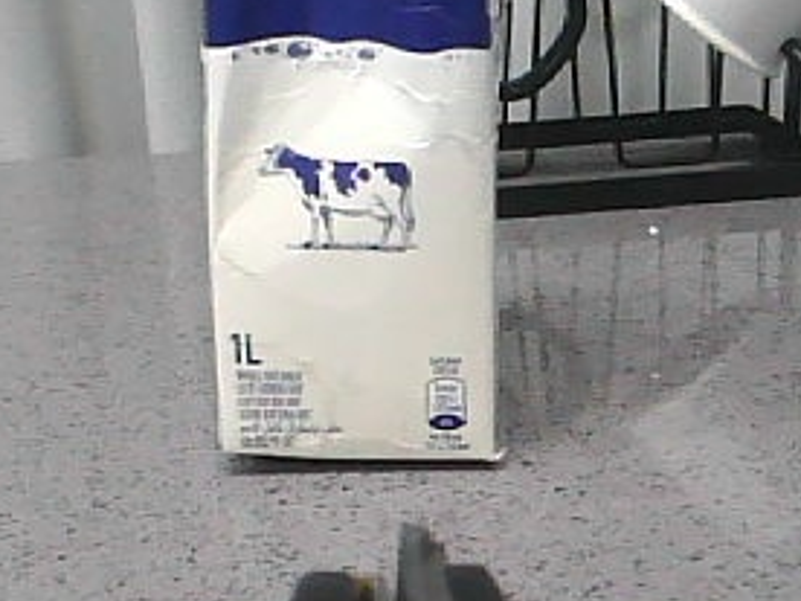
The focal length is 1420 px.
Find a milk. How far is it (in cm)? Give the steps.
Pixel: (352, 88)
Endpoints: (207, 84), (494, 84)
Size in pixels = 494 − 207 = 287 px
Real size ≈ 7.0 cm
Distance = focal length × real size / size in pixels = 1420 × 7.0 / 287 = 34.6 cm
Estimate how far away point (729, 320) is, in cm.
47.7
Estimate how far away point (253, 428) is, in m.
0.379
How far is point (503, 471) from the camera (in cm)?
37.8
